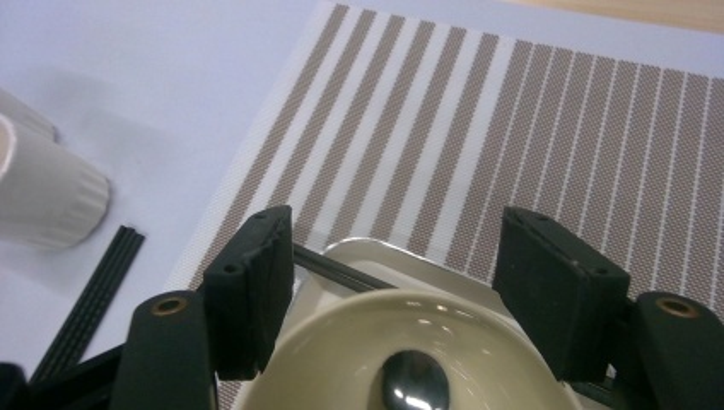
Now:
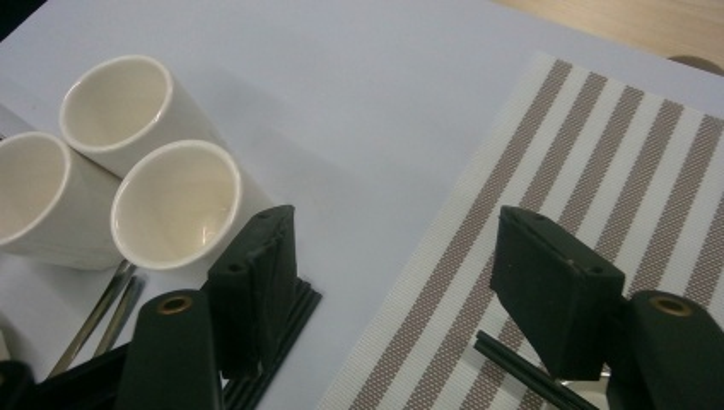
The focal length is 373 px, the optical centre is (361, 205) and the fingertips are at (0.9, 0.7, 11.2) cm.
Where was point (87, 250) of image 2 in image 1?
out of view
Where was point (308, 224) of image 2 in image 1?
[132, 181]
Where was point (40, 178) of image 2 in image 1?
out of view
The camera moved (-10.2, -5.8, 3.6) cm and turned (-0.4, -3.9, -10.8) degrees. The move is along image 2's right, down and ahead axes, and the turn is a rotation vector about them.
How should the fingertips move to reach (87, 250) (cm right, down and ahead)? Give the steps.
Match in image 1: out of view, so can't triangulate
Estimated depth ~ 20.5 cm
Right of the camera = (x - centre x) * depth / focal length = (87 - 361) * 20.5 / 373 = -15.1 cm
Down from the camera = (y - centre y) * depth / focal length = (250 - 205) * 20.5 / 373 = 2.5 cm
Offset = (right, down, depth) - fingertips = (-15.1, 2.5, 20.5) - (0.9, 0.7, 11.2) = (-16.0, 1.8, 9.3) cm
Between the fingers? no
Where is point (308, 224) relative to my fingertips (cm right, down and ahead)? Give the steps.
Match in image 1: (132, 181)
Lens distortion: small
With the camera's turn undone = (132, 181) rotated by (0.4, 3.9, 10.8) degrees = (174, 141)
Shift in x = 174 - 308 = -134 px
Pixels from centre = 174 - 361 = -187 px
Depth = (focal length * move right - pixels from centre * move ahead) / shift = (373 * (-10.2) - (-187) * 3.6) / (-134) = (-3804.6 - (-673.2)) / (-134) = -3131.4 / (-134) = 23.4 cm
Right of the camera = (x - centre x) * depth / focal length = (308 - 361) * 23.4 / 373 = -3.3 cm
Down from the camera = (y - centre y) * depth / focal length = (224 - 205) * 23.4 / 373 = 1.2 cm
Offset = (right, down, depth) - fingertips = (-3.3, 1.2, 23.4) - (0.9, 0.7, 11.2) = (-4.2, 0.5, 12.2) cm
Between the fingers? no
